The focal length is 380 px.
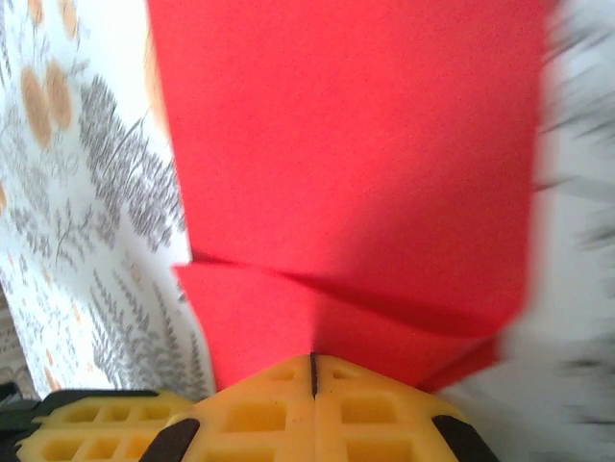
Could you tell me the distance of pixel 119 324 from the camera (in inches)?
7.61

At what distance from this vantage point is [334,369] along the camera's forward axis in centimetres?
8.2

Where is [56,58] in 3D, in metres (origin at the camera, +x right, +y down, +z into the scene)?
(-0.111, -0.075, 0.161)

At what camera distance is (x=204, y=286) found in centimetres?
12.0

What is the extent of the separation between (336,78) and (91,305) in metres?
0.213

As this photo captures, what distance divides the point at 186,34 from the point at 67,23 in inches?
3.31

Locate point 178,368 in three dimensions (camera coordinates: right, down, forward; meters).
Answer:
(-0.055, 0.057, 0.156)

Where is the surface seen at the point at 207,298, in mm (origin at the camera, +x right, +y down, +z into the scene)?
(-33, 22, 122)

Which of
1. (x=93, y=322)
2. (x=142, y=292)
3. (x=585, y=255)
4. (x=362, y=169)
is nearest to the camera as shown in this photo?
(x=585, y=255)

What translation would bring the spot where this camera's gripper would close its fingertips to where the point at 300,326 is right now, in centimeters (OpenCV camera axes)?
(-0.4, -1.2, 0.0)

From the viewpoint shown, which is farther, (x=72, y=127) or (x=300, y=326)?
(x=72, y=127)

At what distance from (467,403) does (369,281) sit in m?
0.029

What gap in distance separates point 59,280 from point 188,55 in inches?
9.01

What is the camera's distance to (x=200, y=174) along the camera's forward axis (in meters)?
0.109

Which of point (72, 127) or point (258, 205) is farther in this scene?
point (72, 127)

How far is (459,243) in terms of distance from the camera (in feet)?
0.204

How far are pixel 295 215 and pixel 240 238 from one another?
23 mm

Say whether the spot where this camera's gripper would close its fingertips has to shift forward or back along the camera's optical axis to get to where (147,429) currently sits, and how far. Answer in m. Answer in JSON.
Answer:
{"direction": "forward", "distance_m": 0.030}

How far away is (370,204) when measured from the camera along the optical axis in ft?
0.235

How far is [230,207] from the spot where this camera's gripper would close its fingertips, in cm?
4.9

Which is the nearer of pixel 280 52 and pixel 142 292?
pixel 280 52

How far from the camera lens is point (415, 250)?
0.068 m

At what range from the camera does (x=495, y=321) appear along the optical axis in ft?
0.201

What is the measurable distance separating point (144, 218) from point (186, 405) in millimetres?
72

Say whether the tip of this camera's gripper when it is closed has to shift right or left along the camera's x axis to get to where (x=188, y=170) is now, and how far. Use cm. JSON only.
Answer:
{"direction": "left", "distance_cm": 3.8}

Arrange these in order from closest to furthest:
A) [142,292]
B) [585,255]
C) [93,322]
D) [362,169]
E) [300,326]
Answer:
[585,255]
[362,169]
[300,326]
[142,292]
[93,322]

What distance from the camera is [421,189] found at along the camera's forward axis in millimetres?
64
